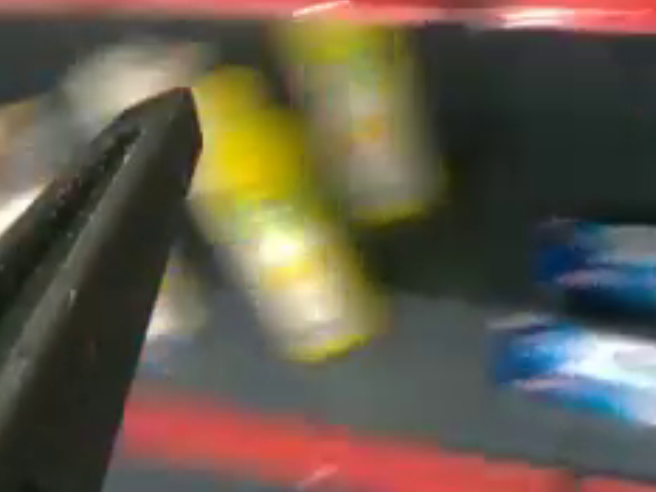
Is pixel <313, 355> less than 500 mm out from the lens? No.
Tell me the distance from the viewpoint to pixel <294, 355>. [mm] The depth is 655 mm.
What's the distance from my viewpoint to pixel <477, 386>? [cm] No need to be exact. It's about 61 cm away.
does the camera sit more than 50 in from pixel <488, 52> No.
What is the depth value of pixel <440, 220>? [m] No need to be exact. Roughly 0.69 m from the viewpoint.
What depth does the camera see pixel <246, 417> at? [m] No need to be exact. Somewhere near 0.65 m.
